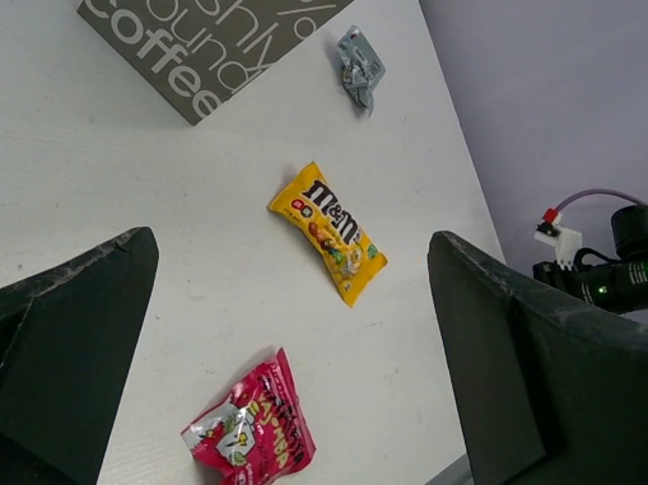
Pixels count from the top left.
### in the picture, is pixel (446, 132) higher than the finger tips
Yes.

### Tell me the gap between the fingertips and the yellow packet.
From the end effector fingertips to the yellow packet it is 31.0 cm.

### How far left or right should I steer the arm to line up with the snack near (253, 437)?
The left-right offset of the snack near (253, 437) with respect to the end effector is 3.2 cm left.

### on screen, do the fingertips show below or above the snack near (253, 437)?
In the image, the fingertips are above the snack near (253, 437).

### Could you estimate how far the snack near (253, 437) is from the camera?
From where the picture was taken, the snack near (253, 437) is about 34.7 cm away.

